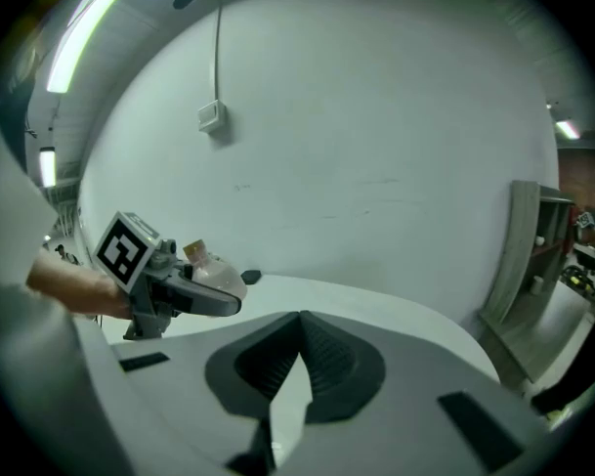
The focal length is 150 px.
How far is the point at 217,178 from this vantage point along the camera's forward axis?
17.89 inches

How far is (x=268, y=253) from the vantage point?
0.50 meters

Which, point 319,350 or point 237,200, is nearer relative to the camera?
point 319,350

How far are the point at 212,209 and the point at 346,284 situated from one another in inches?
21.63

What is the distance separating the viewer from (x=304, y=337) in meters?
0.09

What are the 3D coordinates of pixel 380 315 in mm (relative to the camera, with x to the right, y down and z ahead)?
(177, 164, 271)

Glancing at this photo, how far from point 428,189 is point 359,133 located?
0.27 meters

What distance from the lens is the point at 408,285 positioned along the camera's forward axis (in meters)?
0.44

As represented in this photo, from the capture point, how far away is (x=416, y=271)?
425 mm

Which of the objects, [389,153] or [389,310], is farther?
[389,153]

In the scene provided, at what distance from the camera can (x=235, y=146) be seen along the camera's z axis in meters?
0.41

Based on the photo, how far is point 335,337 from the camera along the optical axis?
0.07 m

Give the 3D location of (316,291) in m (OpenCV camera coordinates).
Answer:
(0.052, 0.150, 0.397)

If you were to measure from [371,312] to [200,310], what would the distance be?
0.32m

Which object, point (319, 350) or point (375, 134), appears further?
point (375, 134)

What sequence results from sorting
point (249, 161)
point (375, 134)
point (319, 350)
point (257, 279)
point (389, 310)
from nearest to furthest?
1. point (319, 350)
2. point (389, 310)
3. point (375, 134)
4. point (249, 161)
5. point (257, 279)

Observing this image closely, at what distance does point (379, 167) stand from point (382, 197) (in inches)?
3.43

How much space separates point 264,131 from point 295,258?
0.42 meters

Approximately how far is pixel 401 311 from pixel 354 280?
213mm

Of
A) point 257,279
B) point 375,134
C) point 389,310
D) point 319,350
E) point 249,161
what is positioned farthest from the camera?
point 257,279

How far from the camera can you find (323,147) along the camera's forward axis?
37.7 centimetres

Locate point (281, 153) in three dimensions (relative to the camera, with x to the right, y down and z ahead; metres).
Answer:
(-0.046, -0.249, 0.402)

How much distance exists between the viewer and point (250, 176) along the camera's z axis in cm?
43.6
